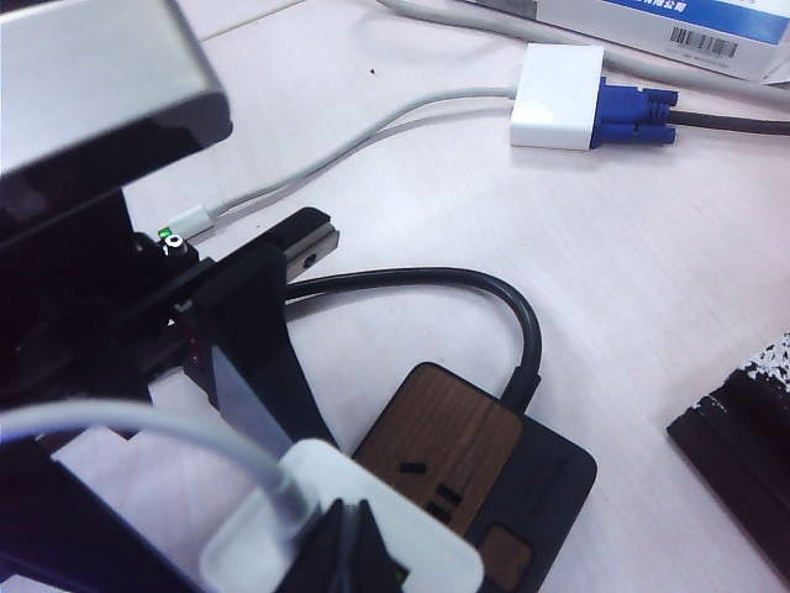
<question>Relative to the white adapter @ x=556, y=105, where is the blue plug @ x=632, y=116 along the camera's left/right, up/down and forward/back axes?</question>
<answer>Right: 0.034 meters, down: 0.009 meters and back: 0.009 meters.</answer>
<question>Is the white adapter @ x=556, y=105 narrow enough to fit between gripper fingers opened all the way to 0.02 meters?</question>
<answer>Nope.</answer>
